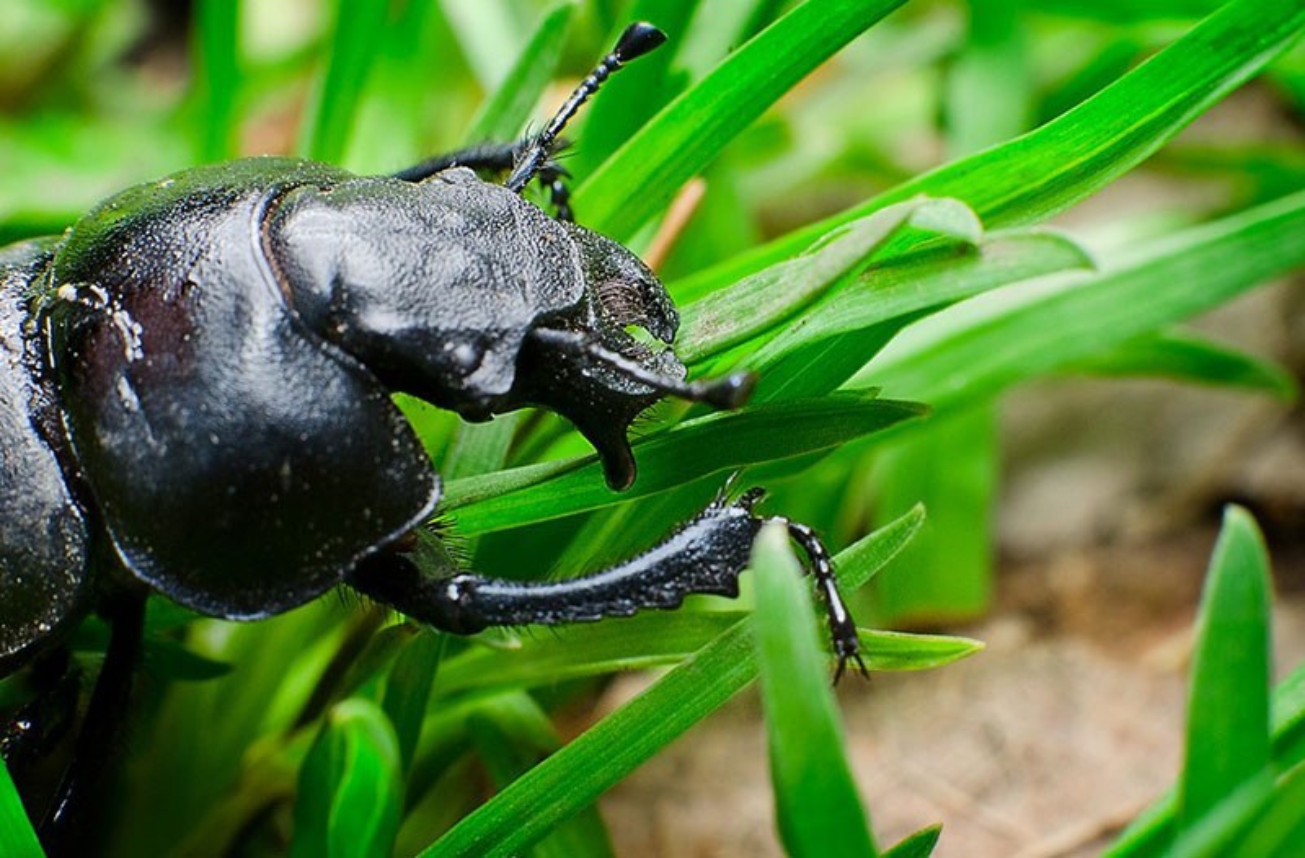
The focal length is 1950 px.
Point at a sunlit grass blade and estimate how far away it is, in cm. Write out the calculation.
Position in the image: (659, 650)
Opposite edges: (449, 659), (973, 640)
Apparent size = √((973 − 449)² + (659 − 640)²) = 524 px
Real size ≈ 1.4 cm
Depth = focal length × real size / apparent size = 1950 × 1.4 / 524 = 5.2 cm
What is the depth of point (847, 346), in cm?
5.0
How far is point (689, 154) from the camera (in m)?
0.055
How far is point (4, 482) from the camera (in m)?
0.052
